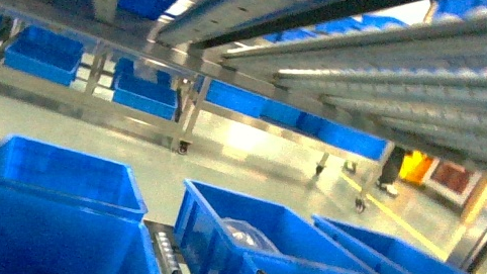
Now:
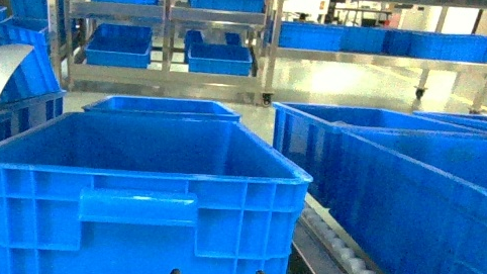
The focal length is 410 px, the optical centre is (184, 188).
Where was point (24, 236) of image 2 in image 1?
out of view
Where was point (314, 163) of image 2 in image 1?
[210, 271]
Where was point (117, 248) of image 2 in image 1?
out of view
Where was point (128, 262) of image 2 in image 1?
out of view
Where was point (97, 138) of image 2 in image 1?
out of view
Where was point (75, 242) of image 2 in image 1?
out of view
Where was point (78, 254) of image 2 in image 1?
out of view
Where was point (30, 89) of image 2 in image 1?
out of view
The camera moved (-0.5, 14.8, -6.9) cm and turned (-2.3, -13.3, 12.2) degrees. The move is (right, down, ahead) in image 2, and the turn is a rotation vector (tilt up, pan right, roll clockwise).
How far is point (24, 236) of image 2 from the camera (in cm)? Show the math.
In image 1: out of view, so can't triangulate
Depth by eye ≈ 36.6 cm
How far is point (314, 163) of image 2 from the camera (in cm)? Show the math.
In image 1: (210, 271)
Lens distortion: small
With the camera's turn undone = (210, 271) rotated by (2.3, 13.3, -12.2) degrees = (324, 240)
Parallax in y = 240 − 163 = 77 px
Pixels from centre = 240 − 188 = 52 px
Depth = (focal length × move down − pixels from centre × move ahead) ÷ parallax = (410 × 14.8 − 52 × (-6.9)) ÷ 77 = (6068 − (-358.8)) ÷ 77 = 6426.8 ÷ 77 = 83.5 cm
